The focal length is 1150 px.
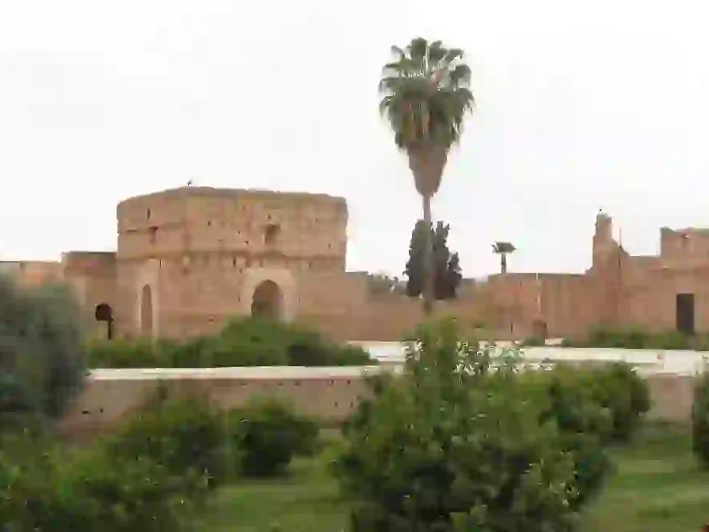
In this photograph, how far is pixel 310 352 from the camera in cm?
1879

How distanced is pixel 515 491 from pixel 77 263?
22998 mm

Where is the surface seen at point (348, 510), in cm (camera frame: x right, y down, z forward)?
(-5, 200, 936)

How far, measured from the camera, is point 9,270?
1395cm

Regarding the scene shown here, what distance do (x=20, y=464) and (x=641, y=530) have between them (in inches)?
190

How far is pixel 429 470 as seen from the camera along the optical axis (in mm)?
7476

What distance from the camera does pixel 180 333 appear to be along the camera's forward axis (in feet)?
79.9

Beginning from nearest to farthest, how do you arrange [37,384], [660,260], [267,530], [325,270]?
[267,530] < [37,384] < [325,270] < [660,260]

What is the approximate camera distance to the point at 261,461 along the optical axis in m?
11.9

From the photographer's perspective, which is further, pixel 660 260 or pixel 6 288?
pixel 660 260

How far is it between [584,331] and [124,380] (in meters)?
20.4

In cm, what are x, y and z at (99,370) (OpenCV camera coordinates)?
(-335, 137, 1503)

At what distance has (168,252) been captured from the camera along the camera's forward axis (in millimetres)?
24630

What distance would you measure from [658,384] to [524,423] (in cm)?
783

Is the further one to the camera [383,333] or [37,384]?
[383,333]

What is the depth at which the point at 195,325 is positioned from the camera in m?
24.4

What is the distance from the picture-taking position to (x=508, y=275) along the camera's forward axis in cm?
3290

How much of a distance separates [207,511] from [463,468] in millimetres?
3390

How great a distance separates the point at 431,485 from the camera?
748cm

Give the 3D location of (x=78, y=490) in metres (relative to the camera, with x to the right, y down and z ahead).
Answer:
(-1.85, 1.50, 7.67)

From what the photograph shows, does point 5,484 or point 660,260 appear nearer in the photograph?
point 5,484

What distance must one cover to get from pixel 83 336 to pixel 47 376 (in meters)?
0.90

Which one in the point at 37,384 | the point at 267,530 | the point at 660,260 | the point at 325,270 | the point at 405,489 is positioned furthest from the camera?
the point at 660,260
